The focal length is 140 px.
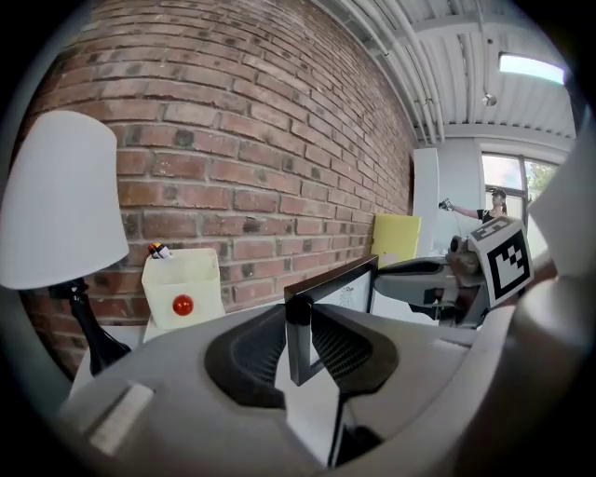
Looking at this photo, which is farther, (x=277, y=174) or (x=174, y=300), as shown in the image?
(x=277, y=174)

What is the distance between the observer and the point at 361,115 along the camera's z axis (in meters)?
0.542

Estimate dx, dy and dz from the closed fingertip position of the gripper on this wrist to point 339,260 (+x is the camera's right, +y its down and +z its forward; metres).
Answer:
(0.170, 0.046, 0.467)

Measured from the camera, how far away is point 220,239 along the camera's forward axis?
28.6 cm

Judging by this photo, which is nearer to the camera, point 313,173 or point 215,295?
point 215,295

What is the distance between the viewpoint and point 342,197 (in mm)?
523

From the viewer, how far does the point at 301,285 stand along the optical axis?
0.351 feet

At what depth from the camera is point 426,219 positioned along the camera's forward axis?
3.688 ft

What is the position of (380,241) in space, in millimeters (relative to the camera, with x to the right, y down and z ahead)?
(452, 26, 701)

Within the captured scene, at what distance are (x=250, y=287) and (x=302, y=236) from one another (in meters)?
0.209

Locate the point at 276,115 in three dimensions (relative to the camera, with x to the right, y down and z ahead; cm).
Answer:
(-5.7, -32.4, 30.5)

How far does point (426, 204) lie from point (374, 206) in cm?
96.7

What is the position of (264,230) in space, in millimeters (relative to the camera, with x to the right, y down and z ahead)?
(-84, -16, 349)

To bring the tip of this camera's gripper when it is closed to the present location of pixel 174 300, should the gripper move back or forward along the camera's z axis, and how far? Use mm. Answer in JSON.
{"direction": "forward", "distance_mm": 37}

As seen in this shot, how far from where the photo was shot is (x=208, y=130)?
8.80 inches

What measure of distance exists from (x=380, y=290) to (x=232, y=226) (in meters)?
0.303

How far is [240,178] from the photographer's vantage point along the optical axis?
29.0 centimetres

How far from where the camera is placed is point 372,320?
6.8 centimetres

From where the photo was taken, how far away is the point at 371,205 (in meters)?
0.689

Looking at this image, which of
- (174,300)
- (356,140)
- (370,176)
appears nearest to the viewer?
(174,300)

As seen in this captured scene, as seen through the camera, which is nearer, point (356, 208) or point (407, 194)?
point (356, 208)

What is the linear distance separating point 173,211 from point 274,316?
11.14 inches

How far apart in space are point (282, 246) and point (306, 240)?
8.9 centimetres

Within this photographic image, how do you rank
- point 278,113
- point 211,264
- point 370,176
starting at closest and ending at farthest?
point 211,264, point 278,113, point 370,176

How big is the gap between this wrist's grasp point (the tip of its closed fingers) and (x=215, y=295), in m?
0.163

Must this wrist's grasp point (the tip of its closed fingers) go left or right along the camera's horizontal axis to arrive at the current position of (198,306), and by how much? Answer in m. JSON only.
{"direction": "left", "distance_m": 0.157}
